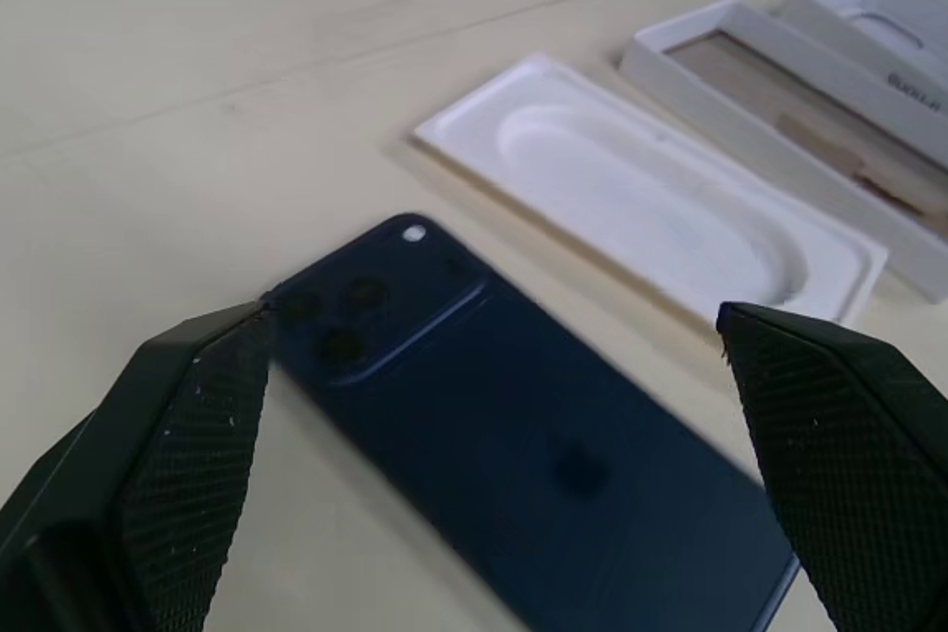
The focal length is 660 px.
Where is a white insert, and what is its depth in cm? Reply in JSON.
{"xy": [662, 205], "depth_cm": 25.9}
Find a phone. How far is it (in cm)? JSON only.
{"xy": [614, 530], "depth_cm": 16.8}
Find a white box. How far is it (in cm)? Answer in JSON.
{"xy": [927, 260], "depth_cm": 24.4}
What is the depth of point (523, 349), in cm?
20.1
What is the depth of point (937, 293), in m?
0.243
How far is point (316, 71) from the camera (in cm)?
28.4
